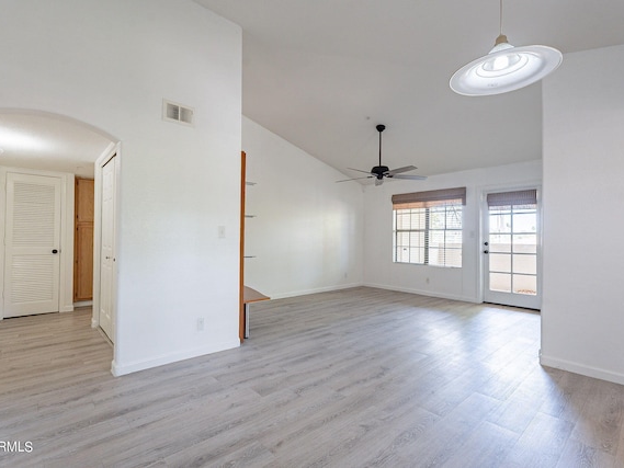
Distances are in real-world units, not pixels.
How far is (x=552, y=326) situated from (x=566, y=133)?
183 cm

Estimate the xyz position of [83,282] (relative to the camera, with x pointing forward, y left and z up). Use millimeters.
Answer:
(5150, 3876, -820)

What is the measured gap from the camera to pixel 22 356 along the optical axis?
2969 mm

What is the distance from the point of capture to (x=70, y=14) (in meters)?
2.42

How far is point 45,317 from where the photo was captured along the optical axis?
444cm

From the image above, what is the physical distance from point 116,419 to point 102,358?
1.22 meters

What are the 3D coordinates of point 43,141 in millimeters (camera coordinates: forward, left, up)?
(3433, 3053, 1045)

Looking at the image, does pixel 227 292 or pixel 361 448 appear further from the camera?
pixel 227 292

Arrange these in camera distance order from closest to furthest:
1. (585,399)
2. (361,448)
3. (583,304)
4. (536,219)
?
1. (361,448)
2. (585,399)
3. (583,304)
4. (536,219)

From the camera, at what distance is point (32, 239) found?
454 centimetres

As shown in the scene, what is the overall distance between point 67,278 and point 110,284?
2173mm

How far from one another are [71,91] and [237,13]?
1775mm

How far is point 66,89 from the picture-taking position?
238cm

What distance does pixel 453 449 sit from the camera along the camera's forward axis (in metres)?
1.79

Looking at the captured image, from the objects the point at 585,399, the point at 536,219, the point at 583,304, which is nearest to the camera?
the point at 585,399

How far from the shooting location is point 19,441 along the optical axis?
1762mm

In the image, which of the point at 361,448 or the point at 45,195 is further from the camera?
the point at 45,195

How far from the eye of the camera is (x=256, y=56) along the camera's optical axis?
3887 mm

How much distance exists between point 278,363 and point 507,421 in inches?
72.6

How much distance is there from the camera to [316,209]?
6836 mm

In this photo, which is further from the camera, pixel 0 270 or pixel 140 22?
pixel 0 270

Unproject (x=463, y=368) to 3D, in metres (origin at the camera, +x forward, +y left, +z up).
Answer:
(2.90, -1.40, -1.25)

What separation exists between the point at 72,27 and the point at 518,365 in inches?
193
